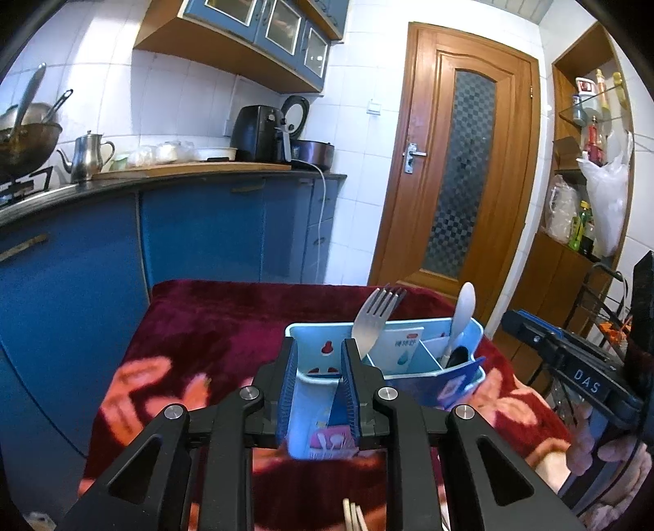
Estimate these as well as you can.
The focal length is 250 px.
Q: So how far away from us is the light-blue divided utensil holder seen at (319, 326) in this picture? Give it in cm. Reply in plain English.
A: The depth is 19.3 cm.
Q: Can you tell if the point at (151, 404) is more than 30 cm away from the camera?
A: no
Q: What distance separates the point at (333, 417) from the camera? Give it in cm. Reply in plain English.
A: Estimated at 15.2 cm.
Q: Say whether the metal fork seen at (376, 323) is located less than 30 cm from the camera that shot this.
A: yes
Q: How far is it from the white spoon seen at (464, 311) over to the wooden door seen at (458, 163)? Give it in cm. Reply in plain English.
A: My estimate is 130.5 cm.
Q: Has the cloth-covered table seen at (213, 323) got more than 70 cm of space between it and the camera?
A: no
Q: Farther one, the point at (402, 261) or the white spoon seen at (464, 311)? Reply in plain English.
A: Looks like the point at (402, 261).
